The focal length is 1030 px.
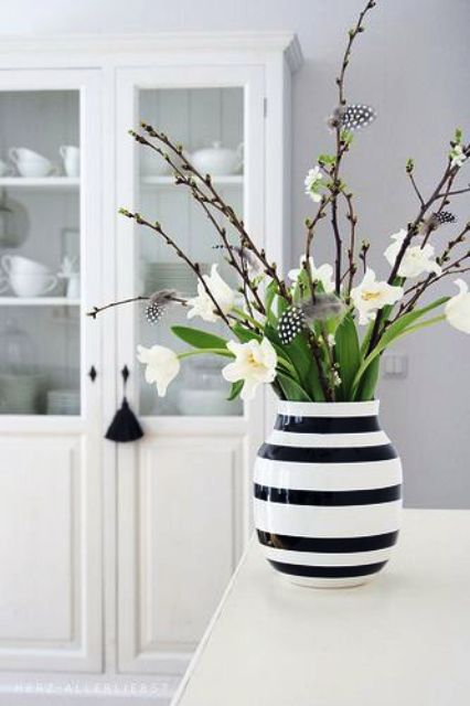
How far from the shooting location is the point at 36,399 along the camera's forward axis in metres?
3.03

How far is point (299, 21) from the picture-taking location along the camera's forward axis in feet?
10.9

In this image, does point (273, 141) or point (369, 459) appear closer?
point (369, 459)

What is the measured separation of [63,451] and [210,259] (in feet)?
2.30

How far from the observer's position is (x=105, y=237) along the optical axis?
2.97 meters

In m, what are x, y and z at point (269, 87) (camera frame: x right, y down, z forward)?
(0.10, -0.75, 2.92)

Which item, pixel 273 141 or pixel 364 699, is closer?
pixel 364 699

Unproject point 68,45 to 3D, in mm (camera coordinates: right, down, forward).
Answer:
(-472, -873, 2932)

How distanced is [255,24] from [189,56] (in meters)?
0.50

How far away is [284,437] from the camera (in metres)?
1.25

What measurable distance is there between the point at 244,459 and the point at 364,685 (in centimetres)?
204

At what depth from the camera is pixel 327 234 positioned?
10.8ft

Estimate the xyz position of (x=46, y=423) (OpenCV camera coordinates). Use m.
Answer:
(-0.55, 0.20, 2.99)

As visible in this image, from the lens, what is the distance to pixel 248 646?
3.31 feet

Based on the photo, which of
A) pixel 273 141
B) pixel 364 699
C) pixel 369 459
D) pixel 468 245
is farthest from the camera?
pixel 468 245

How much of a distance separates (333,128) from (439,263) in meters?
0.21

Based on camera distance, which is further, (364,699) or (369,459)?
(369,459)

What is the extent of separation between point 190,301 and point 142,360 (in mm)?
98

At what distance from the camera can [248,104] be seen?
2924 millimetres

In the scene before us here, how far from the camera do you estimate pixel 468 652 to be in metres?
1.01

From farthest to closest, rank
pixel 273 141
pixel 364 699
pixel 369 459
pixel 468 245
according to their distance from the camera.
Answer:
pixel 468 245, pixel 273 141, pixel 369 459, pixel 364 699

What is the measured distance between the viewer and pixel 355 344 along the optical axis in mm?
1256

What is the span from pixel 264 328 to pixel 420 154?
2166mm
